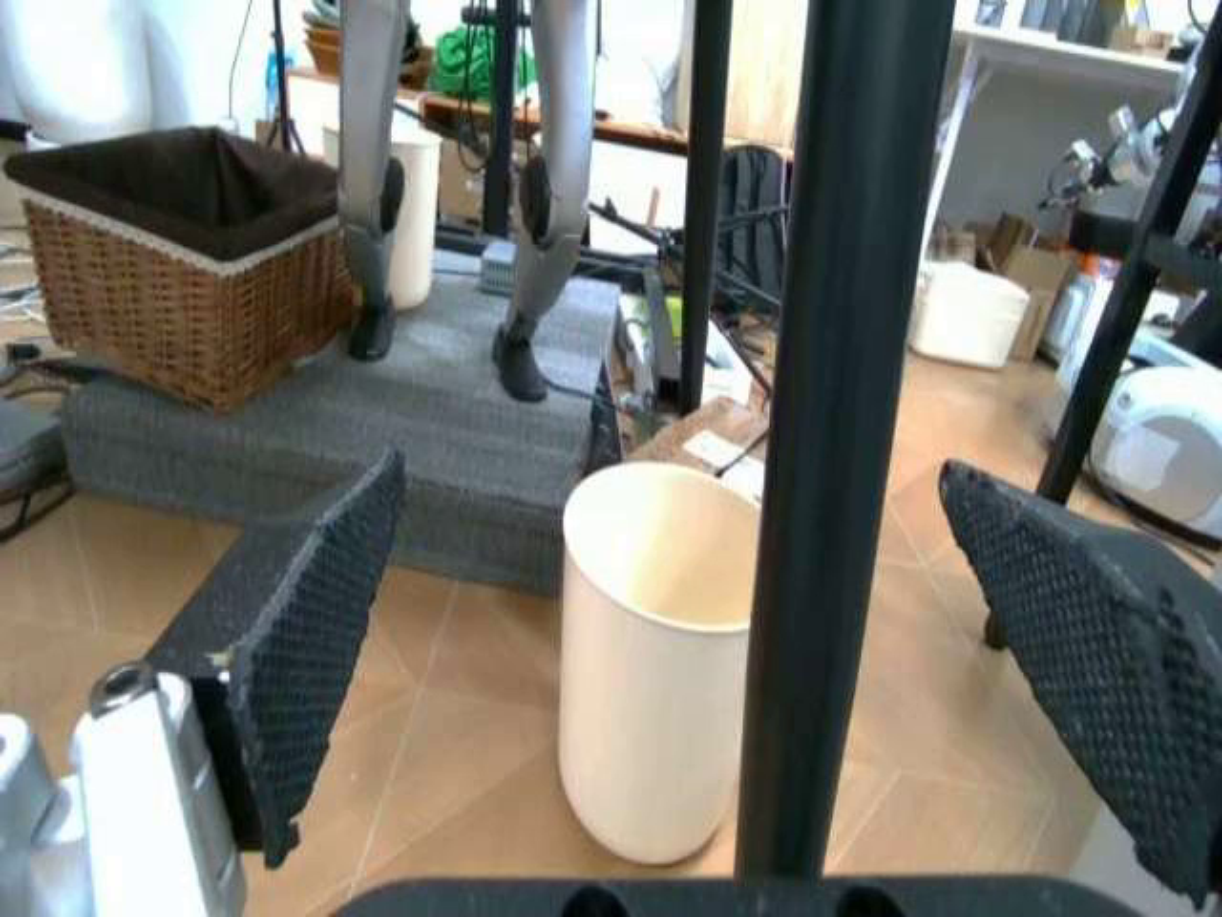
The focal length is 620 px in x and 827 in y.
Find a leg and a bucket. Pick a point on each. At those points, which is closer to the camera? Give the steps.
Leg: pixel (554, 186), depth ≈ 90.4 cm
Bucket: pixel (659, 539), depth ≈ 70.3 cm
Comparison: 70.3 < 90.4
Closer: bucket
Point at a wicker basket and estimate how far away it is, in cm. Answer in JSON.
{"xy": [201, 329], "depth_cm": 90.0}
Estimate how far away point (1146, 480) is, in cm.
137.4
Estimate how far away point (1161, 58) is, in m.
1.887
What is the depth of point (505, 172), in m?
1.778
